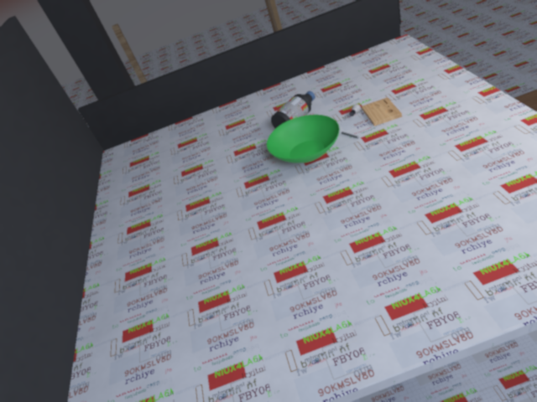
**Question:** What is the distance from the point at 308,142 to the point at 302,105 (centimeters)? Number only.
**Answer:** 13.0

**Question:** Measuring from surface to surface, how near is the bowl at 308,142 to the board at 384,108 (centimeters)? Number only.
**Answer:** 10.2

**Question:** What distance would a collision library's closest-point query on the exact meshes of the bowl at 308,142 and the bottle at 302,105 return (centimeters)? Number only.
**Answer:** 1.3

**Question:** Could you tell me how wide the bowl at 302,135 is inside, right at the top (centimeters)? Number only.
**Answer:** 18.3

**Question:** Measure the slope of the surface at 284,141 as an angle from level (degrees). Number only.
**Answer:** 42

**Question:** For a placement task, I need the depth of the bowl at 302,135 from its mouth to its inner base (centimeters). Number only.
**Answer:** 5.0

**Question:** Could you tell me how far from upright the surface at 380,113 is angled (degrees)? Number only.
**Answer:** 89

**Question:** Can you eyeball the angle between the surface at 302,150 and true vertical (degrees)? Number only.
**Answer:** 90

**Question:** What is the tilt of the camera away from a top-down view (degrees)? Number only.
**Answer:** 51

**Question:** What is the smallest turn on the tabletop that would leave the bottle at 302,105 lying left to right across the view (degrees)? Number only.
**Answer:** 51

